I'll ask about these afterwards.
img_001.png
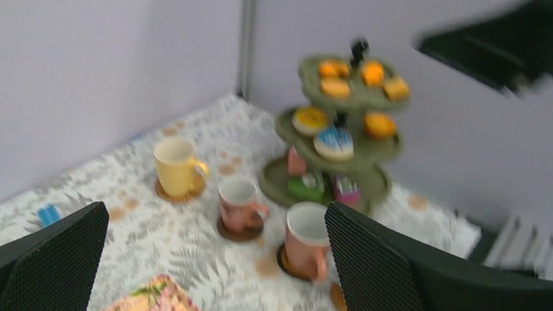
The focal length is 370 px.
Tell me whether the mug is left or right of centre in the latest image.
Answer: left
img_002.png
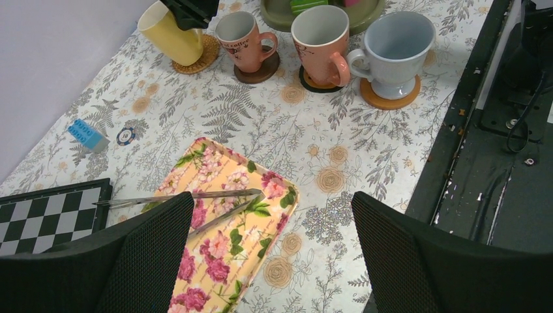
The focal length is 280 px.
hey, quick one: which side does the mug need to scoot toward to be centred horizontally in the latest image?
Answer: left
